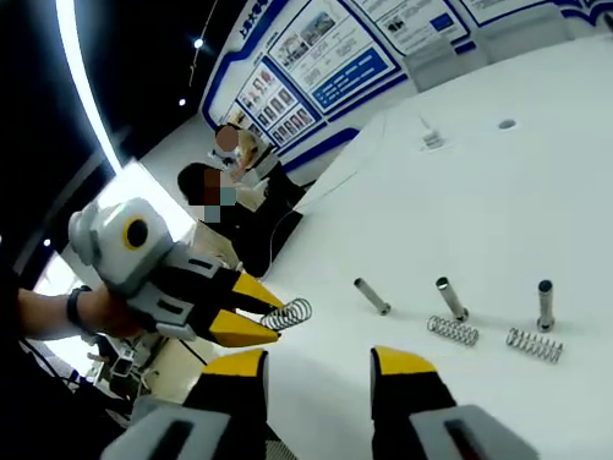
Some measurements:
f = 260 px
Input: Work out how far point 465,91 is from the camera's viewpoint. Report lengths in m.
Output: roughly 0.61 m
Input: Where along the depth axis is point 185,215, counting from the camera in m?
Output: roughly 4.02 m
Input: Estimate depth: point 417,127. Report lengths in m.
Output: roughly 0.65 m
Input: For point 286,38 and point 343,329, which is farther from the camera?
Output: point 286,38
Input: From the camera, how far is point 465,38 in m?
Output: roughly 1.27 m
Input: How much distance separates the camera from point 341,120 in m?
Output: roughly 2.74 m
